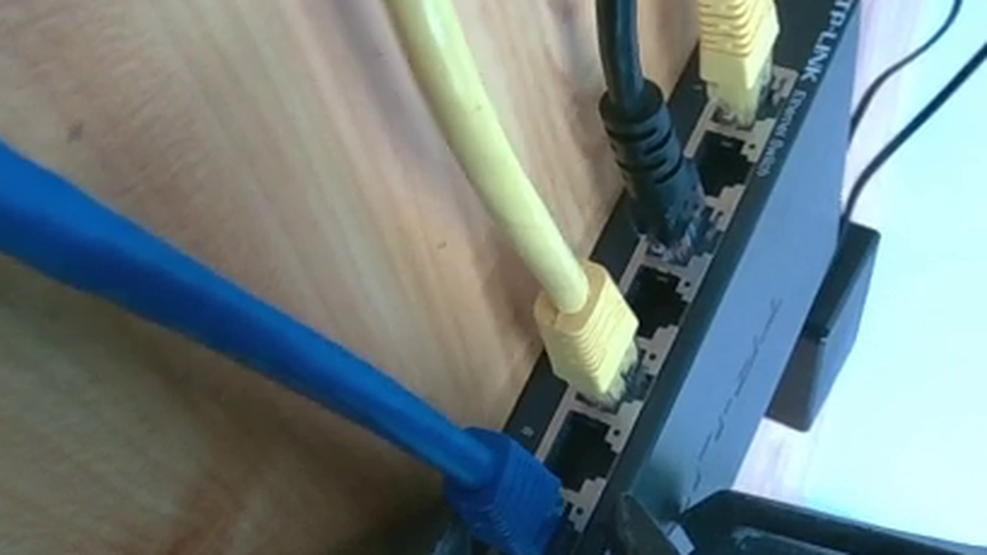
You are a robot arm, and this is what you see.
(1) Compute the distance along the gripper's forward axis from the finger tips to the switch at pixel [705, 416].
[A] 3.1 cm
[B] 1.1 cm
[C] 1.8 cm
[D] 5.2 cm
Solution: A
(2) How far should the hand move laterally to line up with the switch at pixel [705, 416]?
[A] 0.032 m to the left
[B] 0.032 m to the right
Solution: B
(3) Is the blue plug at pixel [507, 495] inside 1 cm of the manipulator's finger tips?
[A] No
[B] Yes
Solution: A
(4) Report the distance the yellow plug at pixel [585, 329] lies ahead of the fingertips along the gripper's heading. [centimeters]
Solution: 1.4 cm
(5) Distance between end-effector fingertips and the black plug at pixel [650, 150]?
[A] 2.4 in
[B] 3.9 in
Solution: A
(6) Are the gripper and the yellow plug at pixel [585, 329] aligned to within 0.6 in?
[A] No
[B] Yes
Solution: A
